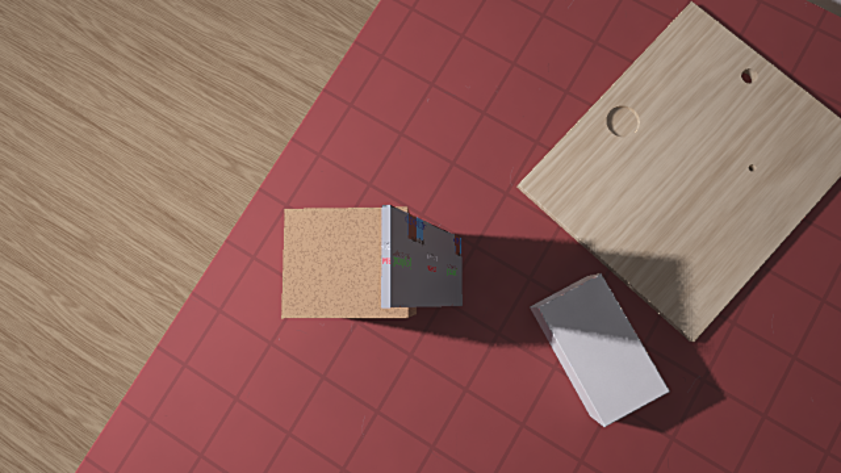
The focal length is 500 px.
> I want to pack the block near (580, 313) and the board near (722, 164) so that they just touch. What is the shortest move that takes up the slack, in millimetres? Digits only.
16
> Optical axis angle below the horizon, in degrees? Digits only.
82
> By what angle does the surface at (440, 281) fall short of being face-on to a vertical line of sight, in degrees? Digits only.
73
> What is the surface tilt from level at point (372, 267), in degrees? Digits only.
0
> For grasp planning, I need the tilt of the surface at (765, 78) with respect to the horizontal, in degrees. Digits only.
0
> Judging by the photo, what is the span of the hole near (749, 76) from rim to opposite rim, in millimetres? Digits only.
13
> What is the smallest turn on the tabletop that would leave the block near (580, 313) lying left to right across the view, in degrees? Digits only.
62
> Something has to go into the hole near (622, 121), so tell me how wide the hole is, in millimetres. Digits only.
27
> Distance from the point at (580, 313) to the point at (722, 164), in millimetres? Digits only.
176
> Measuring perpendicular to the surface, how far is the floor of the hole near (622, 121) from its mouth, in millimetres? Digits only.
4
